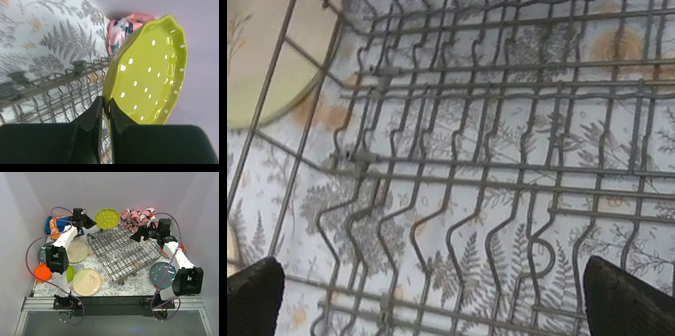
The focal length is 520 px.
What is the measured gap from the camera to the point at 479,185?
40.7 cm

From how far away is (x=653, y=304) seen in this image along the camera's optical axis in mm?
103

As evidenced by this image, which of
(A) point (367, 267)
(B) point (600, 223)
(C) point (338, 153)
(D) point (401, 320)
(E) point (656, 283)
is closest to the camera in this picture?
(E) point (656, 283)

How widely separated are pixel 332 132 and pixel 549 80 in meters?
0.205

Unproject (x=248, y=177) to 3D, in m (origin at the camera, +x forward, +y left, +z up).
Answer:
(0.513, 0.201, -0.010)

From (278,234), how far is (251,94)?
186mm

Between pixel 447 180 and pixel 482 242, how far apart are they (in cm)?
6.0

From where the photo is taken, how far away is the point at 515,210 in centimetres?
38.7

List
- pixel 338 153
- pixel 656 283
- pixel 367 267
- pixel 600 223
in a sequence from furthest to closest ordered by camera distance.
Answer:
pixel 338 153, pixel 367 267, pixel 600 223, pixel 656 283

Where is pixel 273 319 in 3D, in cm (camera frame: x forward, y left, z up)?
(13.6, 4.8, -4.1)

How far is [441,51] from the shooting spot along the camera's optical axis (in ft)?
1.526

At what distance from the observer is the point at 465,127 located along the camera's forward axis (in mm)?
432

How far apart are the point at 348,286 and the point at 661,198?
245mm

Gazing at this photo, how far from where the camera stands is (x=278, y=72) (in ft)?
1.772

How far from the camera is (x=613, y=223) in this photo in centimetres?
35.9

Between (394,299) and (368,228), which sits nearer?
(394,299)

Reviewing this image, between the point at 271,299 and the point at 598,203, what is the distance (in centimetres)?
27.8

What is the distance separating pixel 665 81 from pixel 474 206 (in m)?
0.163

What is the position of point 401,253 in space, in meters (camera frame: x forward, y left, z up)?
(0.415, 0.040, -0.069)

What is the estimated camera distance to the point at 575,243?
0.361m

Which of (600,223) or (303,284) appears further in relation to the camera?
(303,284)

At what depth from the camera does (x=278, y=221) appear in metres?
0.434

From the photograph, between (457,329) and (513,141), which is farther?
(513,141)
